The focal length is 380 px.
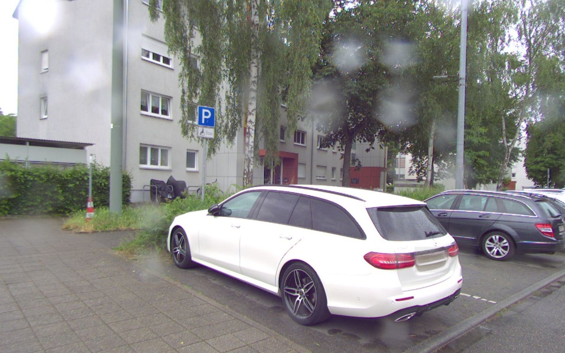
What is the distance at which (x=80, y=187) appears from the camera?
1266cm

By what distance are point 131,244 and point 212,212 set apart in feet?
8.14

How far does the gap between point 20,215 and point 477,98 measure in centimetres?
1971

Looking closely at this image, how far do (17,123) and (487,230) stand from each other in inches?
1055

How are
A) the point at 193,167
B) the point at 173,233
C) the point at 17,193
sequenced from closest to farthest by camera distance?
the point at 173,233, the point at 17,193, the point at 193,167

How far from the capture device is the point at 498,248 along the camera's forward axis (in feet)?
27.5

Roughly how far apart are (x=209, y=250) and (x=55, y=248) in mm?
3490

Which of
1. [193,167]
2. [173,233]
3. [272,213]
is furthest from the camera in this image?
[193,167]

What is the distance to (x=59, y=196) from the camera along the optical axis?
1207 centimetres

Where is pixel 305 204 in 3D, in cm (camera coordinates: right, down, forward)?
(27, 31, 447)

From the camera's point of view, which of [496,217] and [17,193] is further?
[17,193]

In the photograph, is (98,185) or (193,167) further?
(193,167)

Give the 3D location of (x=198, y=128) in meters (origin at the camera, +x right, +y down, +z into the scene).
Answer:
(-1.84, -1.02, 8.46)

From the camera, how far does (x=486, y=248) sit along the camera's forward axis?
8.56m

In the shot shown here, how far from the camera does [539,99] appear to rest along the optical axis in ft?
96.3

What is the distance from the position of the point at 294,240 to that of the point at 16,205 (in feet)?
35.7

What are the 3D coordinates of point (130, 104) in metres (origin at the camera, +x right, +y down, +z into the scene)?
(-7.45, -3.35, 18.79)

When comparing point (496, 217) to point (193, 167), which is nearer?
point (496, 217)

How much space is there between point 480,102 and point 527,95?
33.9 feet

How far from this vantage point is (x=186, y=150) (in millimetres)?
21818

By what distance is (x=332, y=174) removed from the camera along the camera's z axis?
37.1m

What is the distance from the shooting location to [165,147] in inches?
815

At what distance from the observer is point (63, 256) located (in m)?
6.53
